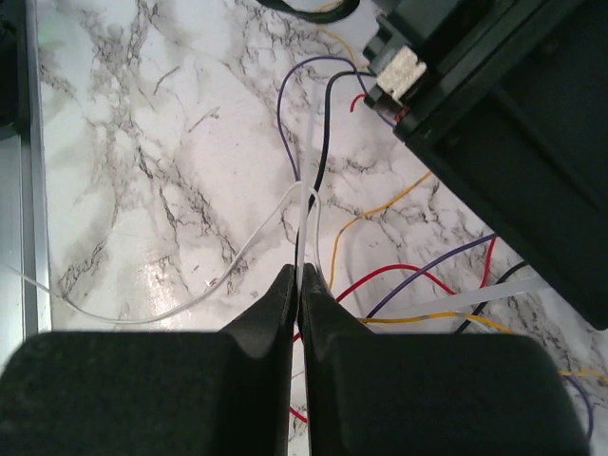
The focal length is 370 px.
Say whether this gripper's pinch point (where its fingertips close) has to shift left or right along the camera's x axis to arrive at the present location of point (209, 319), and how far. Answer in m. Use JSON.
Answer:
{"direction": "left", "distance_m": 0.050}

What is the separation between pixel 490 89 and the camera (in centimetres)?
9.0

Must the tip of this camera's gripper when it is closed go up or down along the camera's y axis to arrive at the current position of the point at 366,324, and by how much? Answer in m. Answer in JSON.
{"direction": "down", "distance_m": 0.034}

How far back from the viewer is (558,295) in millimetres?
200

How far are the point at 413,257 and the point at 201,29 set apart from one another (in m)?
0.25

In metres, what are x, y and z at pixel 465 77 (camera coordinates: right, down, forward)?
(0.038, -0.036, 0.088)

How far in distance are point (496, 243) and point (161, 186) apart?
0.699 feet

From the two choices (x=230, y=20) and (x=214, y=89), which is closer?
(x=214, y=89)

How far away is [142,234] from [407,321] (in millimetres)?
170

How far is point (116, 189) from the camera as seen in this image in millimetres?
253

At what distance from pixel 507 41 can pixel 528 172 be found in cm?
3.5

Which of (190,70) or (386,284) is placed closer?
(386,284)

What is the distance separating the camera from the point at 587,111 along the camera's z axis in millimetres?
94

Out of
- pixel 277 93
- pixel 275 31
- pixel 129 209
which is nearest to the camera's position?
pixel 129 209

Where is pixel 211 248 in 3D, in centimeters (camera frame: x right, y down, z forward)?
(-5.8, 1.1, 23.0)

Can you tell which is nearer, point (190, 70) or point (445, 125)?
point (445, 125)

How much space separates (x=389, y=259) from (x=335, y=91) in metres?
0.13

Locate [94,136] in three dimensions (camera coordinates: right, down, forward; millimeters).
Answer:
(-156, -69, 273)

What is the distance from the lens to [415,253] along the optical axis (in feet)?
0.71

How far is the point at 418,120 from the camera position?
0.09 meters

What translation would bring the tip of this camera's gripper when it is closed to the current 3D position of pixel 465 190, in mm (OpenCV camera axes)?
(48, -28, -50)

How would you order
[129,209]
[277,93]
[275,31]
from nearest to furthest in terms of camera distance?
[129,209] → [277,93] → [275,31]

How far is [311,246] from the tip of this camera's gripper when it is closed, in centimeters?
7.6

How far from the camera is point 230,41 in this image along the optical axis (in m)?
0.29

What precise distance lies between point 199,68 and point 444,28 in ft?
0.82

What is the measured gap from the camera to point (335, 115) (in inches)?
10.18

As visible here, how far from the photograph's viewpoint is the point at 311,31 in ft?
0.95
